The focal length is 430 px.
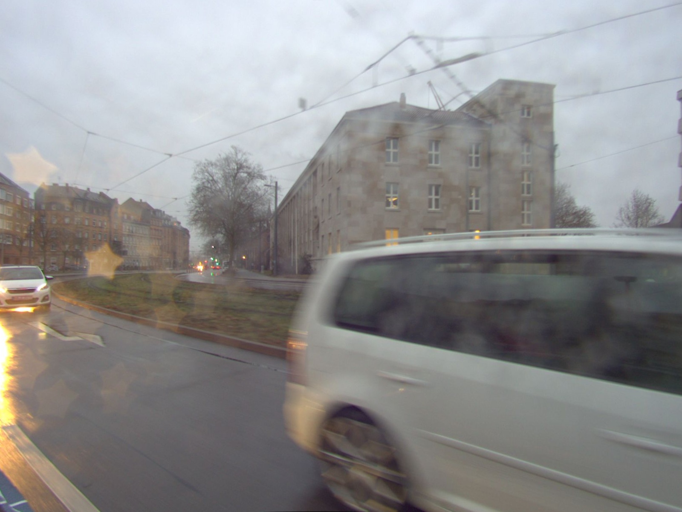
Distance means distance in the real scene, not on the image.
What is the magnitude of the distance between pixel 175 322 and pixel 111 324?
6.29 ft

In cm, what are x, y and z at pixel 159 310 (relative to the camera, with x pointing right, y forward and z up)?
(-541, 1238, -157)

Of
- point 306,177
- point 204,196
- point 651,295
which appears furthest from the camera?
point 204,196

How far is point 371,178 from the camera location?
33.3m

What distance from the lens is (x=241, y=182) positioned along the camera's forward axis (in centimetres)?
5792

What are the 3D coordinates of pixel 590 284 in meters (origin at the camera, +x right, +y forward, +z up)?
(1.09, 1.92, -0.12)

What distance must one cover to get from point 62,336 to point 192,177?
1946 inches

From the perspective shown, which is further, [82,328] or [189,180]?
[189,180]

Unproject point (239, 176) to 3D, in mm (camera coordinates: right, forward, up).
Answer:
(-14130, 58199, 10653)

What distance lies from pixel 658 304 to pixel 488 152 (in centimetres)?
101

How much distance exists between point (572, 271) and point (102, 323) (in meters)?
11.0

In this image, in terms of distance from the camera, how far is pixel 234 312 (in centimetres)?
1189

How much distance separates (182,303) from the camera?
14846 millimetres

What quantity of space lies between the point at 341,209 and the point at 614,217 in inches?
1302

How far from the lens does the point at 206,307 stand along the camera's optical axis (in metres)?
13.7

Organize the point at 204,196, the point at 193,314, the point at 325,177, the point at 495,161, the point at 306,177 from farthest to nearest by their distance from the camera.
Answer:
the point at 204,196 > the point at 306,177 > the point at 325,177 > the point at 495,161 > the point at 193,314

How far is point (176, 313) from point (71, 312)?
14.3 feet

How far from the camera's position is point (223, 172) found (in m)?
56.9

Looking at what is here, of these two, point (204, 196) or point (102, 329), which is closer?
point (102, 329)

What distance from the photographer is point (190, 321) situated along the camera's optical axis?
1003 centimetres

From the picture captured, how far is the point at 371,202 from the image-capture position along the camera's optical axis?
33.3 metres

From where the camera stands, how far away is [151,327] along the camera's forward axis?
9.48m

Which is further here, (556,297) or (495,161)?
(495,161)
